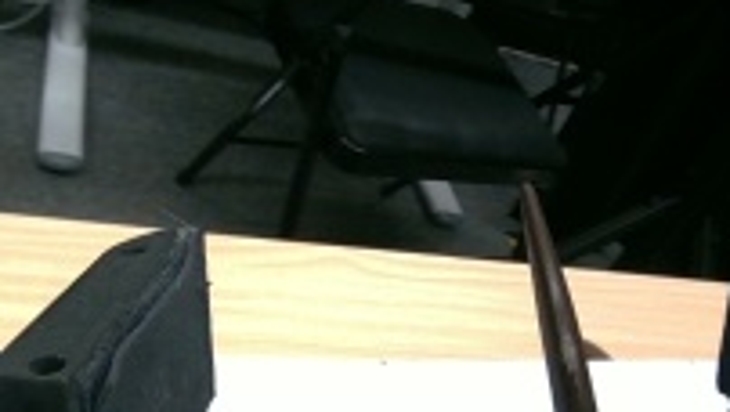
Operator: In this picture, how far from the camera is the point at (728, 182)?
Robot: ~53.5 in
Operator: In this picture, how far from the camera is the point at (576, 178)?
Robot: ~58.5 in
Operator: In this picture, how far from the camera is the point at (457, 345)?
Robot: ~16.6 in
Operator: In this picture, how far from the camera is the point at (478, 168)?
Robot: ~42.2 in
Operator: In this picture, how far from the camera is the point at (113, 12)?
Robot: ~70.8 in
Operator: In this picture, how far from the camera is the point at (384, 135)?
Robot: ~39.3 in
